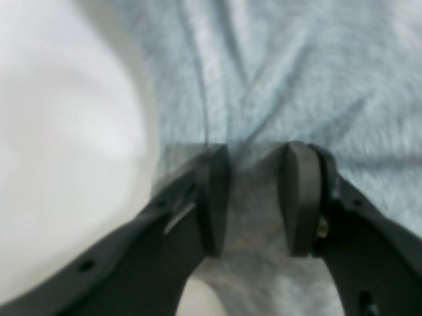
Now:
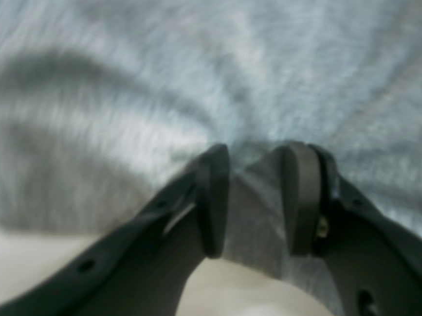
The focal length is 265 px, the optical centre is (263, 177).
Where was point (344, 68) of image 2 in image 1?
[406, 138]
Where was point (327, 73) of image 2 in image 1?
[391, 142]
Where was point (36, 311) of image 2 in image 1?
on the gripper
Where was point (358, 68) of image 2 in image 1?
[420, 139]
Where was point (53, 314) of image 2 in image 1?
on the gripper
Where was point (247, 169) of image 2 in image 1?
moved
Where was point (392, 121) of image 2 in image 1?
out of view
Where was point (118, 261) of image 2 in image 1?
on the gripper
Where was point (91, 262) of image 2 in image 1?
on the gripper
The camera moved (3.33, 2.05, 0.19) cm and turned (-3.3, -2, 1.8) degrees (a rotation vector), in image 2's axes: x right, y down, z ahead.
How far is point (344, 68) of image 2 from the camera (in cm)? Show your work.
Same point in image 1: (406, 138)
Lens distortion: small
With the camera's turn undone = (406, 138) rotated by (3.3, 2, -1.8) degrees = (418, 117)
Shift in x = 418 - 344 = 74 px
Pixels from centre = 418 - 263 = 155 px
Depth = (focal length * move right - pixels from centre * move ahead) / shift = (265 * 3.33 - 155 * 0.19) / 74 = (882.45 - 29.45) / 74 = 853 / 74 = 11.5 cm
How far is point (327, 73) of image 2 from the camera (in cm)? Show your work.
Same point in image 1: (391, 142)
Lens distortion: small
With the camera's turn undone = (391, 142) rotated by (3.3, 2, -1.8) degrees = (403, 121)
Shift in x = 403 - 327 = 76 px
Pixels from centre = 403 - 263 = 140 px
Depth = (focal length * move right - pixels from centre * move ahead) / shift = (265 * 3.33 - 140 * 0.19) / 76 = (882.45 - 26.6) / 76 = 855.85 / 76 = 11.3 cm
